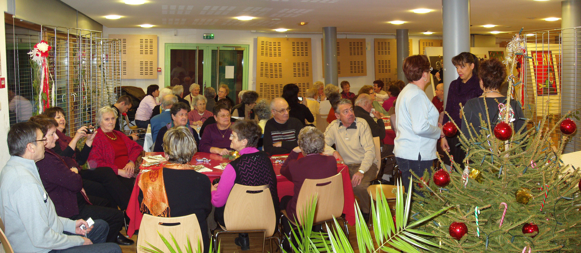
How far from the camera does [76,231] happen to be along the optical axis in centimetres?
279

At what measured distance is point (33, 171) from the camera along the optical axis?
2.54 m

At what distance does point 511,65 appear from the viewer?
1.91 metres

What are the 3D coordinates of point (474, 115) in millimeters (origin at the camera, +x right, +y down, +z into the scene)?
(1390, -84, 3039)

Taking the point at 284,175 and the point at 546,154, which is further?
the point at 284,175

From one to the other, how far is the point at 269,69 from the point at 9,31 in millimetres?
7595

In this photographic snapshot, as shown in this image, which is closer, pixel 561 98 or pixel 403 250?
pixel 403 250

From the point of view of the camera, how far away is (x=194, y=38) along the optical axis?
36.6 ft

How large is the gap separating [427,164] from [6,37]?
475 centimetres

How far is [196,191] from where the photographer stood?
270 cm

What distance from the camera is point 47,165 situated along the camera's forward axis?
9.64 feet

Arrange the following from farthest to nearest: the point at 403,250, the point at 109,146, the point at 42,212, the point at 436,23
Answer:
the point at 436,23, the point at 109,146, the point at 42,212, the point at 403,250

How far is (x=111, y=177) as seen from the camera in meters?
4.02

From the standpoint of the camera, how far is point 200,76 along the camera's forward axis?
1142 cm

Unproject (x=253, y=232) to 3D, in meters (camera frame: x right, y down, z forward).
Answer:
(-0.29, 0.84, 3.18)

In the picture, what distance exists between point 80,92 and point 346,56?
26.8 ft

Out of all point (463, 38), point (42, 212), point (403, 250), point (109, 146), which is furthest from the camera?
point (463, 38)

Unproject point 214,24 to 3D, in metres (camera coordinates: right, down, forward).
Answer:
(-1.85, -2.50, 9.87)

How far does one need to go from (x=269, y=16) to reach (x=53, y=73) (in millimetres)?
4218

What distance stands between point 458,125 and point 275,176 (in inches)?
70.8

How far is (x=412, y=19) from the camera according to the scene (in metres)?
9.60

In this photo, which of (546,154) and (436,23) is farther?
(436,23)

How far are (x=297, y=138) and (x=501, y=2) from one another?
5.21 meters
